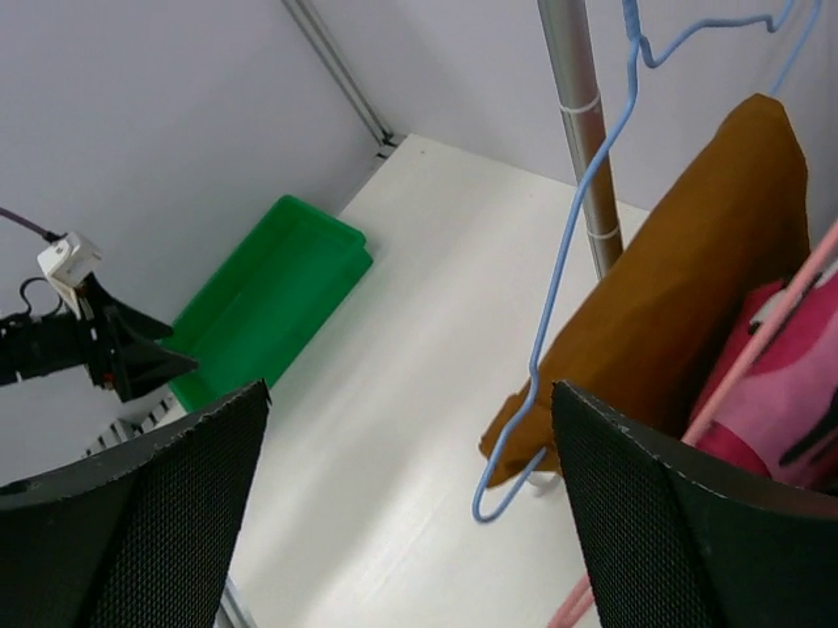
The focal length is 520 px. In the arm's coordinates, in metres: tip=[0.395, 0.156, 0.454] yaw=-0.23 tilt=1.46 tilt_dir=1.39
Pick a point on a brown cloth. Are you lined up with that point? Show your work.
Brown cloth: pixel (642, 343)
Where the gripper would land if lowered vertically: (594, 570)
Offset right in the picture ≈ 0.076 m
Offset up in the picture ≈ 0.091 m
Picture right, in the arm's axes = (cos(yaw), sin(yaw)) = (cos(-0.23), sin(-0.23)) = (0.974, -0.228)
Picture up, in the arm's axes = (-sin(yaw), cos(yaw)) = (0.228, 0.974)
Move = offset right × picture right + offset up × picture up = 0.076 × (0.974, -0.228) + 0.091 × (0.228, 0.974) = (0.095, 0.071) m
New position = tip + move = (0.395, 0.156) + (0.095, 0.071) = (0.490, 0.227) m
Distance to move = √(0.095² + 0.071²) = 0.119 m
Lined up (within 0.02 m)? 0.119 ≥ 0.02, so no
